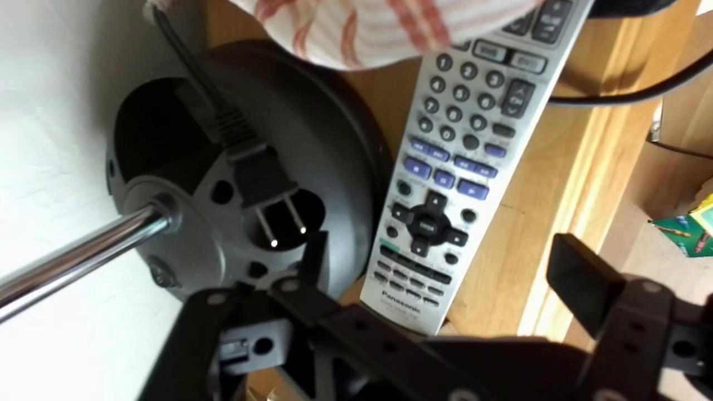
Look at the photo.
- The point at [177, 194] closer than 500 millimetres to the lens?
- yes
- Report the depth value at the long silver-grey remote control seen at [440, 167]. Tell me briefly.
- Depth: 185 millimetres.
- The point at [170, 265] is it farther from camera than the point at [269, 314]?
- yes
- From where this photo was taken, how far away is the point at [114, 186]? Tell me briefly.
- That's 226 millimetres.
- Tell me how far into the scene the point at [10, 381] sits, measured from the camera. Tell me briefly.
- It's roughly 281 millimetres from the lens.
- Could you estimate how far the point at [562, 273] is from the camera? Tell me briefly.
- Maybe 148 millimetres.
